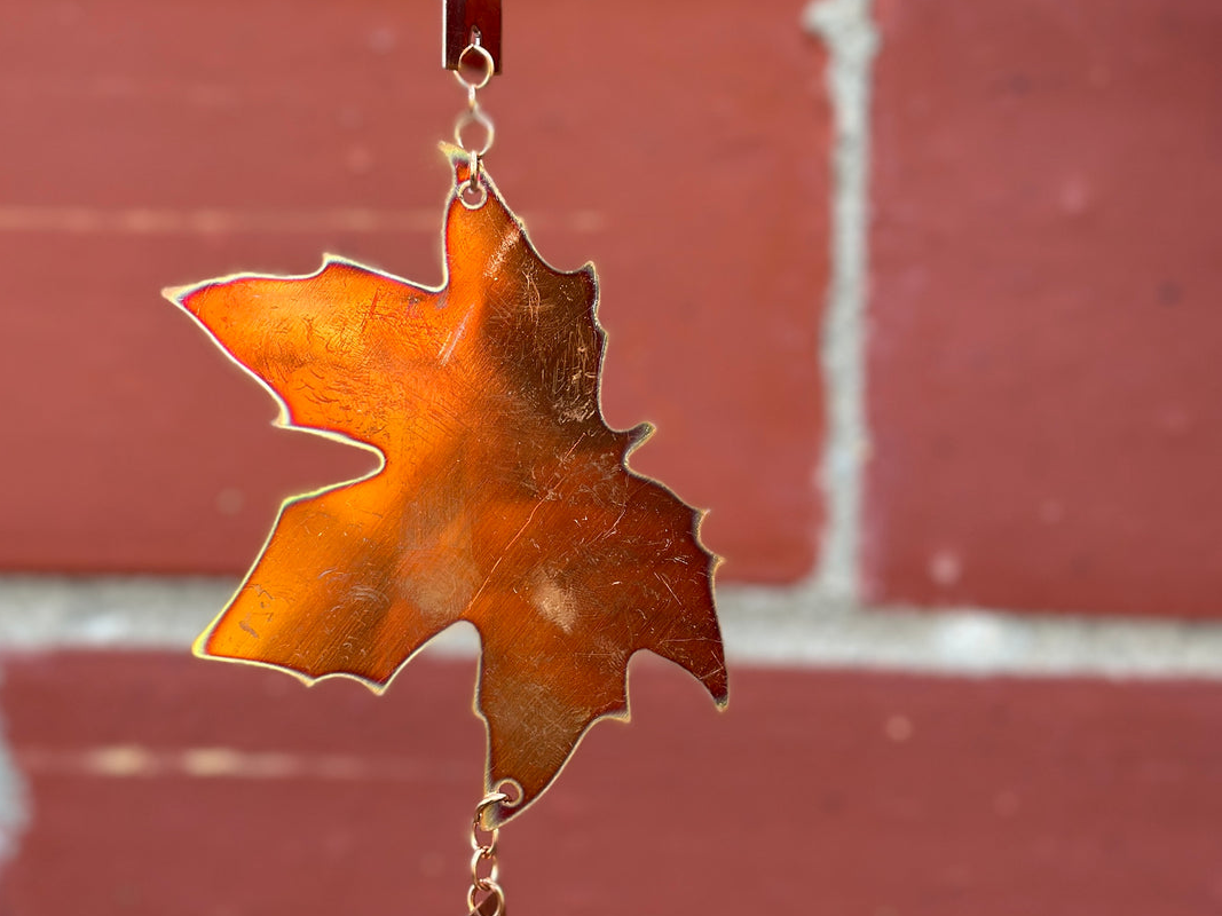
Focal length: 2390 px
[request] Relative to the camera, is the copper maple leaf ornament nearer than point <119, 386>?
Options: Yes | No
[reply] Yes
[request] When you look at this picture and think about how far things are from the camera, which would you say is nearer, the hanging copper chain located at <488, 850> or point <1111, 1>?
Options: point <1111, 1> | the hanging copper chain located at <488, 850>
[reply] the hanging copper chain located at <488, 850>
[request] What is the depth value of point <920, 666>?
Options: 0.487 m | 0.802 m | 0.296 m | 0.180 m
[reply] 0.296 m
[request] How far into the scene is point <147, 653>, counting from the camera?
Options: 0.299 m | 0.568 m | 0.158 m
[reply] 0.299 m
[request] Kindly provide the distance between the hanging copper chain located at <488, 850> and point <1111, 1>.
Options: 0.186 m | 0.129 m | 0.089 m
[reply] 0.129 m
